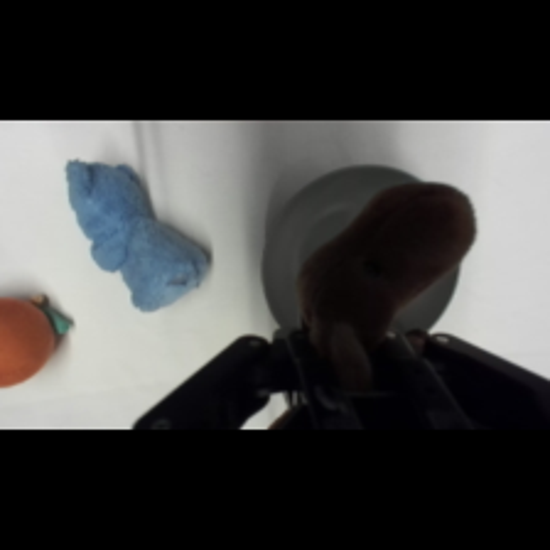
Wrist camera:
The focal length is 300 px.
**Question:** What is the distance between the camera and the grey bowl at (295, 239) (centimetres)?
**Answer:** Around 31.5 centimetres.

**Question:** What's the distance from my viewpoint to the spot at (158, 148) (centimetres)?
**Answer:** 30.0 centimetres from the camera.

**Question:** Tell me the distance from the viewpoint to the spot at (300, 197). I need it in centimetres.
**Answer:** The camera is 30.7 centimetres from the spot at (300, 197).

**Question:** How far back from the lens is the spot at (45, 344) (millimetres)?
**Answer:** 309 millimetres, roughly.

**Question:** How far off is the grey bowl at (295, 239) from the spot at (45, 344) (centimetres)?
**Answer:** Estimated: 28.4 centimetres.

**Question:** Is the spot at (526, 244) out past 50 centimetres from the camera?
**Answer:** No.

